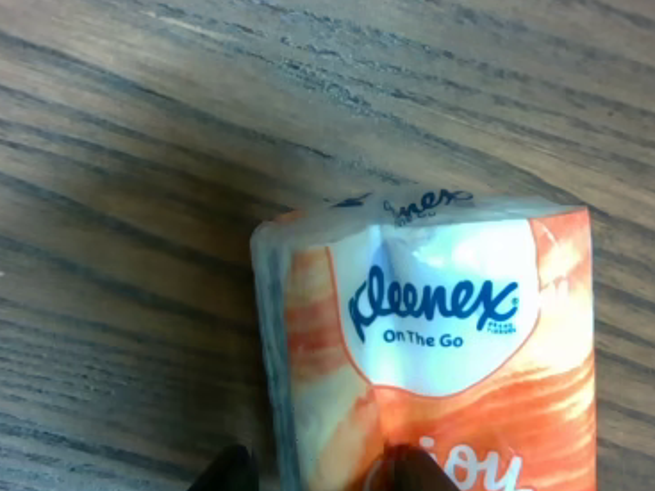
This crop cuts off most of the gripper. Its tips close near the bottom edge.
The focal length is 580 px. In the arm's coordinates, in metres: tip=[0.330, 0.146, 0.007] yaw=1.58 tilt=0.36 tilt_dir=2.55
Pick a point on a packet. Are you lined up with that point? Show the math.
Packet: pixel (427, 315)
Where the gripper would land: (331, 478)
Offset right in the picture: about 0.012 m
Offset up in the picture: about 0.029 m
Picture right, in the arm's axes = (cos(yaw), sin(yaw)) = (cos(1.58), sin(1.58)) = (-0.009, 1.000)
Picture up, in the arm's axes = (-sin(yaw), cos(yaw)) = (-1.000, -0.009)
Move = offset right * picture right + offset up * picture up = 0.012 * (-0.009, 1.000) + 0.029 * (-1.000, -0.009) = (-0.029, 0.012) m
New position = tip + move = (0.330, 0.146) + (-0.029, 0.012) = (0.301, 0.158) m
Length of the move = sqrt((-0.029)^2 + 0.012^2) = 0.031 m
Lined up (within 0.02 m)? 0.031 >= 0.02, so no
